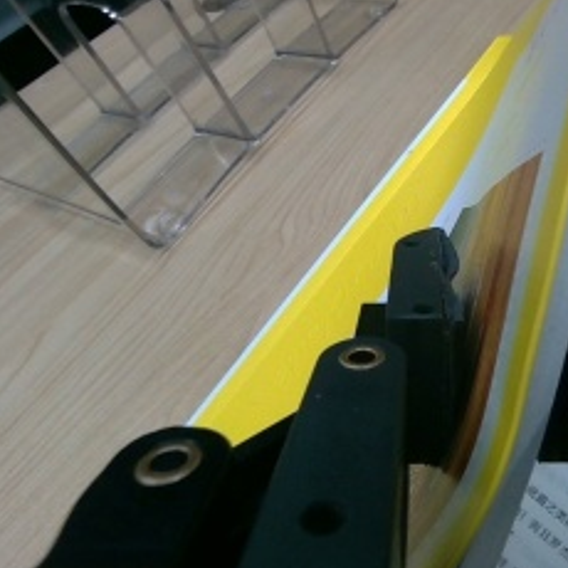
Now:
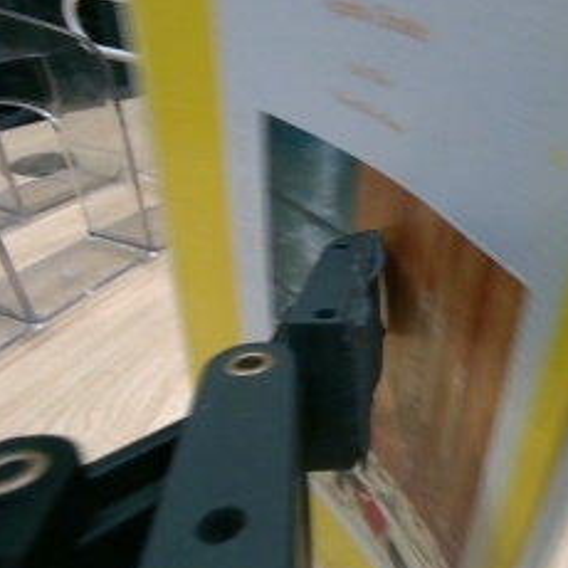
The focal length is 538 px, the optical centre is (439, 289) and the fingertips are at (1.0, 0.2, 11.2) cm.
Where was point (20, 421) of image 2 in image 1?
[261, 222]
